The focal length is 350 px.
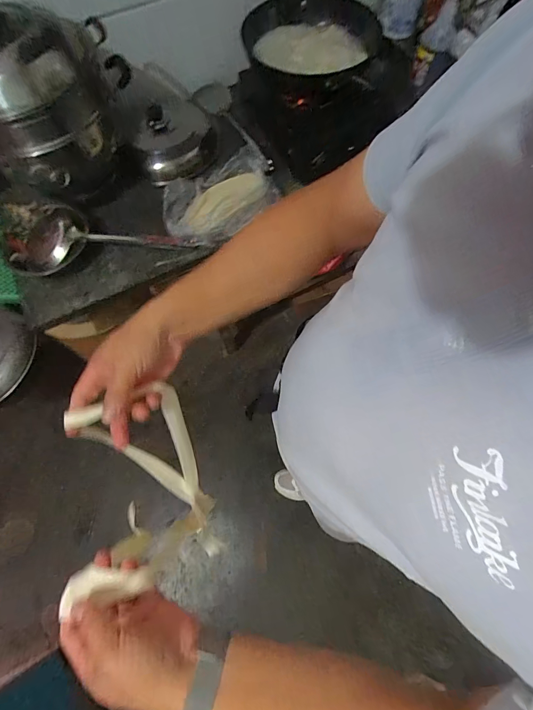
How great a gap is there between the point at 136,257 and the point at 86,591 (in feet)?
2.246

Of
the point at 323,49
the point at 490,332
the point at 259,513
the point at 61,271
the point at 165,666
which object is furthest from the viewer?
the point at 259,513

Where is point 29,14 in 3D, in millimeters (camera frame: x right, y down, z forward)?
(-392, -564, 587)

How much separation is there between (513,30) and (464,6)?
95.8 cm

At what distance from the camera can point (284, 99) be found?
843mm

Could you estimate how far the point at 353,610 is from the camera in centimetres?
130.5

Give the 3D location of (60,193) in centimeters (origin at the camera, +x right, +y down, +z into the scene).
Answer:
(-47.5, -37.2, 81.8)

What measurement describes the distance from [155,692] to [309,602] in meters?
1.223

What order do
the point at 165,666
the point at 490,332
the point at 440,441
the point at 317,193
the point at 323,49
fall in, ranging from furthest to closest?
1. the point at 323,49
2. the point at 317,193
3. the point at 165,666
4. the point at 440,441
5. the point at 490,332

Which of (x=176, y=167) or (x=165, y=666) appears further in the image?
(x=176, y=167)

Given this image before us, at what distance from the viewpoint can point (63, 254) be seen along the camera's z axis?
0.776m

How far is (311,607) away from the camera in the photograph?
127.6 cm

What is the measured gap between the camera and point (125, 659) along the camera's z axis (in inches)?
10.94

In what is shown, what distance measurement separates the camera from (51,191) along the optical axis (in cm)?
81.0

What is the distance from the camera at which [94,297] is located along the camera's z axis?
31.82 inches

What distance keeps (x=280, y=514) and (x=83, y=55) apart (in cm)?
144.1

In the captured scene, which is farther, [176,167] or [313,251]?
[176,167]

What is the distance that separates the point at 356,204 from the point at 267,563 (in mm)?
1334

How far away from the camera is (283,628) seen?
122.6cm

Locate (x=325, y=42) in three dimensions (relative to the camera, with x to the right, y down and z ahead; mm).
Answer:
(142, -757, 860)

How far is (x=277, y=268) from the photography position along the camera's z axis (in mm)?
375

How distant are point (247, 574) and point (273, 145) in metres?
1.397

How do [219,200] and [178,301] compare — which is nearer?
[178,301]
